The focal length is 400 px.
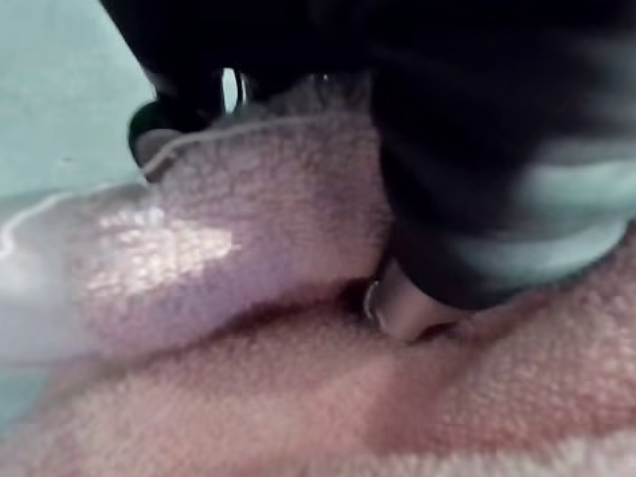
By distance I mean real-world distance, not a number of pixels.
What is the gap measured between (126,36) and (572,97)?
8.8cm

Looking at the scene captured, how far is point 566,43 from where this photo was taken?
4.4 centimetres

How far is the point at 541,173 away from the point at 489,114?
0.012 metres

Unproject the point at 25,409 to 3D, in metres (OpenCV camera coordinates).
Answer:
(-0.096, 0.057, 0.139)

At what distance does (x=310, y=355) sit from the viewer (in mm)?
85

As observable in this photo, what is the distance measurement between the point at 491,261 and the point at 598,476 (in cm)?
4.5

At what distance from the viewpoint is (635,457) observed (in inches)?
2.78

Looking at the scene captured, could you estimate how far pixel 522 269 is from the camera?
0.229 ft

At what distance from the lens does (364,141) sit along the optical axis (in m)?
0.076

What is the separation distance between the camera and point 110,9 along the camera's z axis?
8.6 cm

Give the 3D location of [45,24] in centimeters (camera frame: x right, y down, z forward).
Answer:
(-12.2, -9.6, 19.1)

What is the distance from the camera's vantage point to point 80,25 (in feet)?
0.630

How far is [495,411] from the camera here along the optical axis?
0.078 meters

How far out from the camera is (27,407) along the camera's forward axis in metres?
0.140

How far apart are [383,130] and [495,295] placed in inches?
1.42

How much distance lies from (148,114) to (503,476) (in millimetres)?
106

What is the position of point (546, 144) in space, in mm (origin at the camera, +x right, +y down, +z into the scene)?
(31, -13, 53)

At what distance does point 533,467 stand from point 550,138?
6.4 cm
